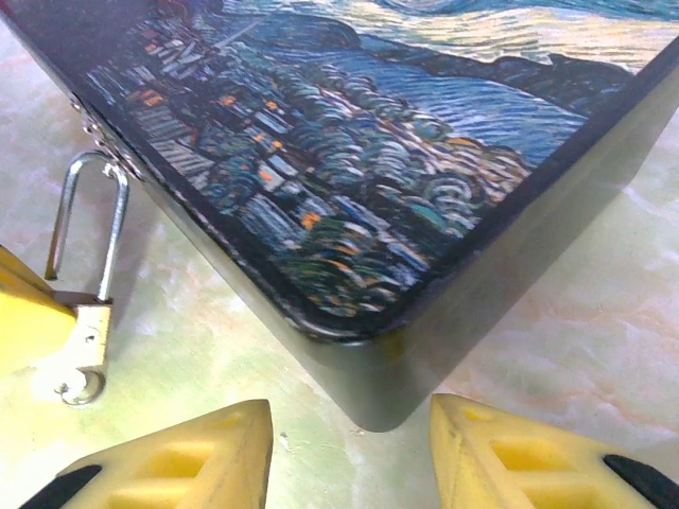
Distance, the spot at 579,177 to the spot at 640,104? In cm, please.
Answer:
2.0 cm
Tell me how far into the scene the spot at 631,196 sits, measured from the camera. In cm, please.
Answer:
17.7 cm
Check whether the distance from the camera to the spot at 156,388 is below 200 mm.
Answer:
Yes
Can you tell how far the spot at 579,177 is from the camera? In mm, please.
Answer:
92 mm
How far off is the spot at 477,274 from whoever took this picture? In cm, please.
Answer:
8.0 cm
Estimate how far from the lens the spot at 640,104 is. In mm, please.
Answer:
89 mm
